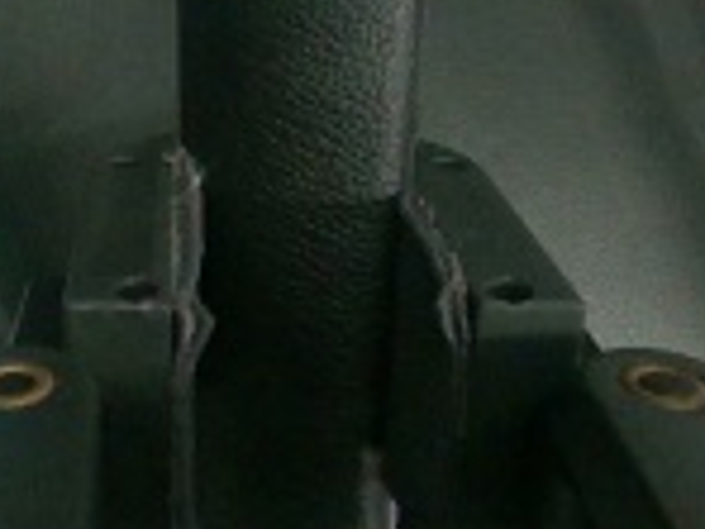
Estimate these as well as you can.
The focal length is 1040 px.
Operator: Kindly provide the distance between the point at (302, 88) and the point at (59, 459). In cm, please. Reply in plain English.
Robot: About 4.0 cm, straight-line.
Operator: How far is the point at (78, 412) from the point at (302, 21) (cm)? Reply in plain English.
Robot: roughly 3.9 cm
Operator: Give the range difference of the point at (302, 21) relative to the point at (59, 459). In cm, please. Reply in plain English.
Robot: Roughly 2.4 cm farther from the camera.
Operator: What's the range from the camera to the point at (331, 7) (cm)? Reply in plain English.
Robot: About 8.8 cm from the camera.
